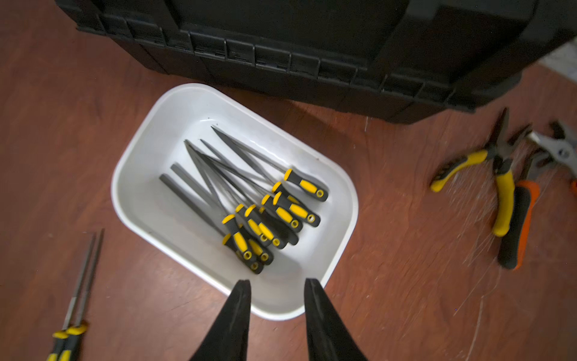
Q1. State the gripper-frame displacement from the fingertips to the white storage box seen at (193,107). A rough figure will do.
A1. 4 inches to the left, 2 inches up, 8 inches forward

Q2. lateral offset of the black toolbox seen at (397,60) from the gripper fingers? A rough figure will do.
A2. 3 inches to the right

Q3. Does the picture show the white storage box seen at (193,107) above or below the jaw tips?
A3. above

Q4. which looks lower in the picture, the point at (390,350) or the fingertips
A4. the point at (390,350)

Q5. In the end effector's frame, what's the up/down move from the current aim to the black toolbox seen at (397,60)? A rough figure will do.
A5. 4 inches up

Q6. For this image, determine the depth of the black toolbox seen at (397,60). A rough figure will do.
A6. 6 inches

